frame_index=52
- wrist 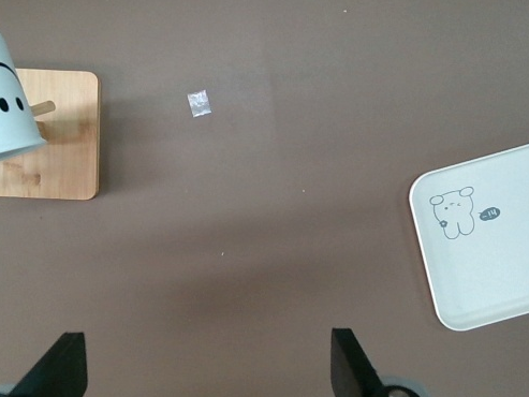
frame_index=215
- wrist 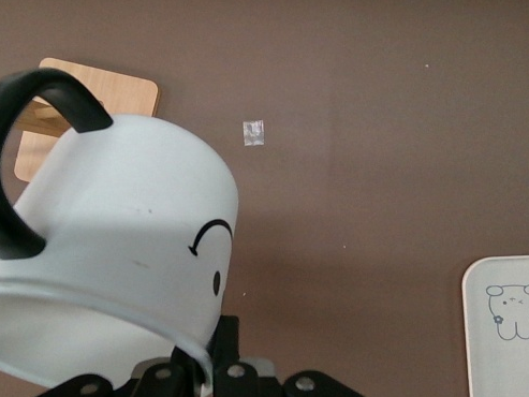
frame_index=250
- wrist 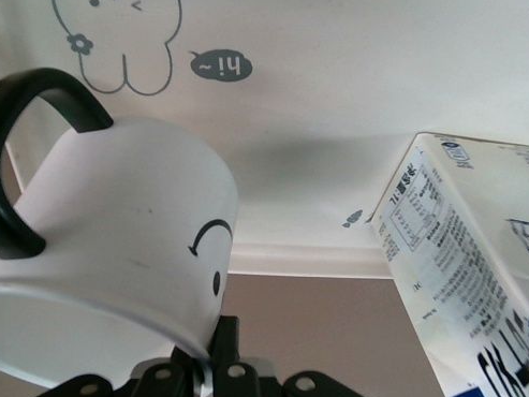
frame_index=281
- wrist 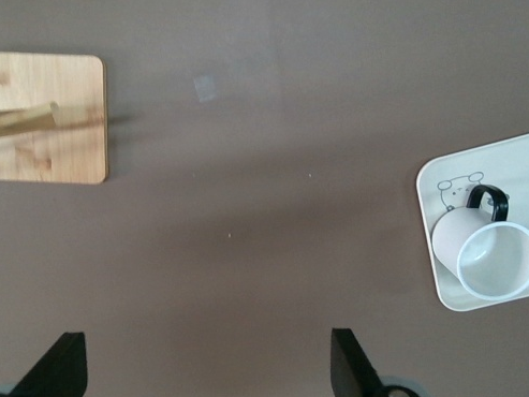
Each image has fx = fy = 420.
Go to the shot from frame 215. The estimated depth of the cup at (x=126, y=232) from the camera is 12 cm.
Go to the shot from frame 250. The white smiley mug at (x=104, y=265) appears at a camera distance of 11 cm.
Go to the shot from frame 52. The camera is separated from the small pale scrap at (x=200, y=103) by 52 cm.
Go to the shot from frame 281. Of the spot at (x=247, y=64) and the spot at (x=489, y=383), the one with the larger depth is the spot at (x=489, y=383).
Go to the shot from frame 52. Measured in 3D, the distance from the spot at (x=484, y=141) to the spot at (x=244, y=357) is 43 cm.
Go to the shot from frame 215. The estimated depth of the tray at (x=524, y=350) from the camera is 49 cm.
